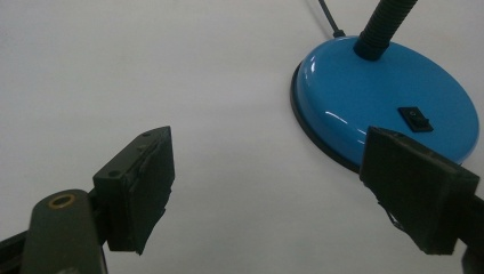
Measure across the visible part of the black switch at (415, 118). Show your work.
Actual size ≈ 2.0 cm
Edges: (407, 107), (425, 131)
Size in pixels = √((425 − 407)² + (131 − 107)²) = 30 px
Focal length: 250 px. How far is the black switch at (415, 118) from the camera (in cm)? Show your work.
Distance from the camera = focal length × actual size / size in pixels = 250 × 2.0 / 30 = 16.7 cm
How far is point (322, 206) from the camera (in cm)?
15.4
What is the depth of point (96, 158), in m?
0.16
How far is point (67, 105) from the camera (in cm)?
17.7
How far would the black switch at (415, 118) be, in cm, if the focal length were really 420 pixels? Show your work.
Distance from the camera = focal length × actual size / size in pixels = 420 × 2.0 / 30 = 28.0 cm
